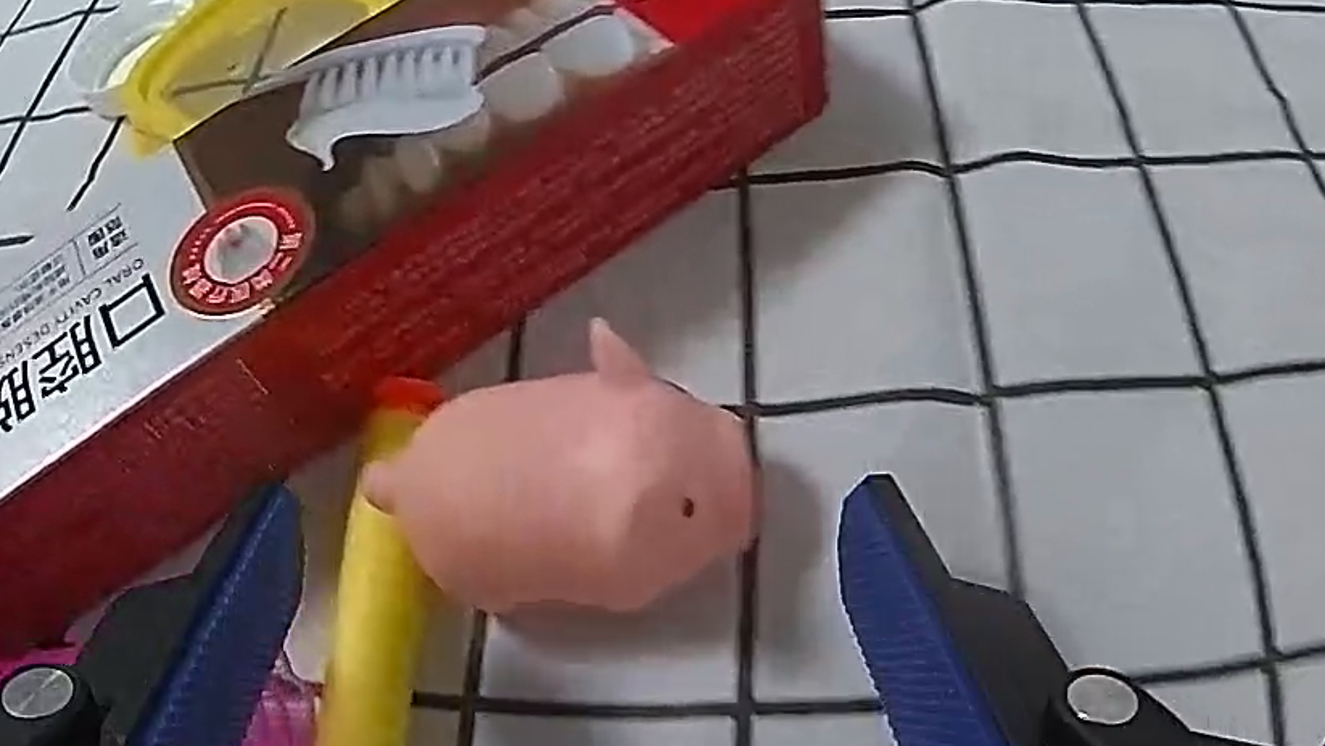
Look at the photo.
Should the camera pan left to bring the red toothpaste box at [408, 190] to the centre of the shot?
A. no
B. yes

B.

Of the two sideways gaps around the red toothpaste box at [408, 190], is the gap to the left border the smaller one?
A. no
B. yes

B.

